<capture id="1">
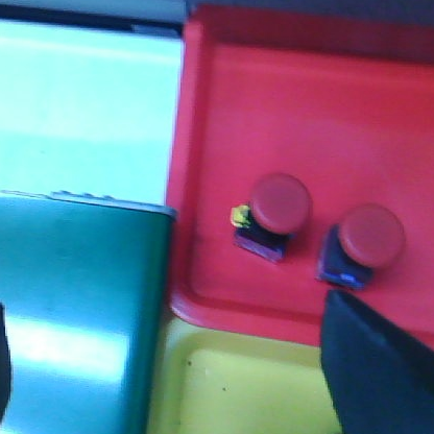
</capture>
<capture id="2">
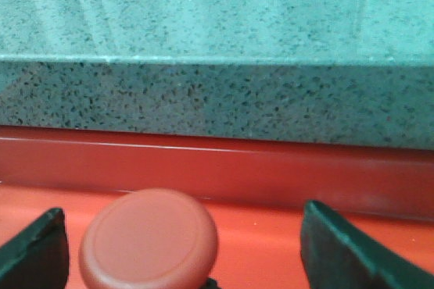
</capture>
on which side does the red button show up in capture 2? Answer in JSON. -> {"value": "left"}
